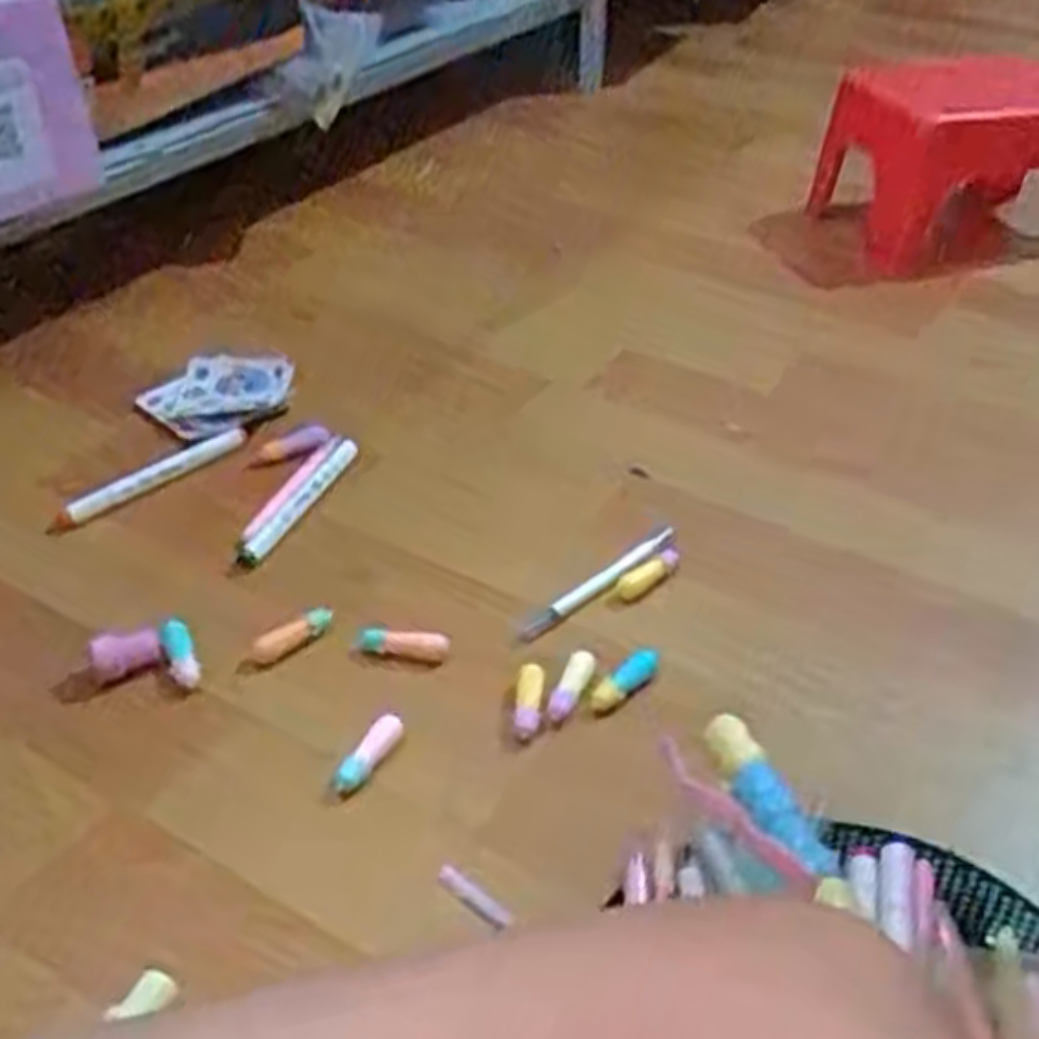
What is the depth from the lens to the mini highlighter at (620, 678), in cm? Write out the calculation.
Edge pixels: (590, 712), (657, 652)
Physical span across the view ≈ 5.2 cm
Span in pixels = sqrt((657 - 590)^2 + (712 - 652)^2) = 90 px
Focal length ≈ 1220 px
Depth = focal length * physical span / span in pixels = 1220 * 5.2 / 90 = 70.5 cm
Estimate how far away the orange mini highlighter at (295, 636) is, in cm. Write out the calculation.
Edge pixels: (247, 661), (333, 611)
Physical span across the view ≈ 5.9 cm
Span in pixels = sqrt((333 - 247)^2 + (661 - 611)^2) = 99 px
Depth = focal length * physical span / span in pixels = 1220 * 5.9 / 99 = 72.7 cm
